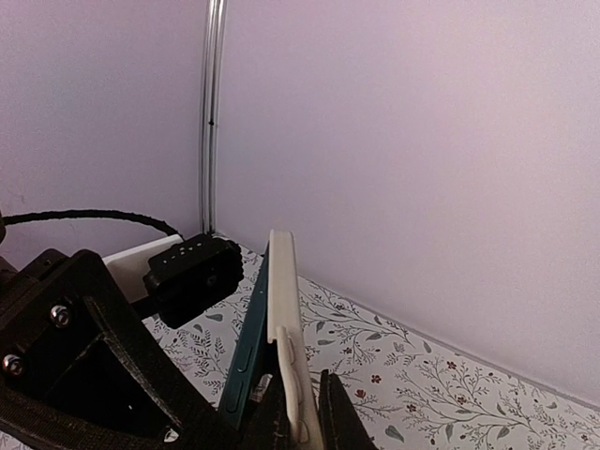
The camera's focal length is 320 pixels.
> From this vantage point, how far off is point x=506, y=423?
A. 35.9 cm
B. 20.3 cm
A.
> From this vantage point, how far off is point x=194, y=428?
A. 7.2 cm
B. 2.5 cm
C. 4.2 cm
A.
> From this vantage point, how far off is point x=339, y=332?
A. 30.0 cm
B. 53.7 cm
B.
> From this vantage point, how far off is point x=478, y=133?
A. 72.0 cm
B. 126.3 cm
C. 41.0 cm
C.
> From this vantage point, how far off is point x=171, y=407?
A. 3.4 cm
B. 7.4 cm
B.
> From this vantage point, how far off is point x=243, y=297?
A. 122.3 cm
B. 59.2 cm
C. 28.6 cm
B.
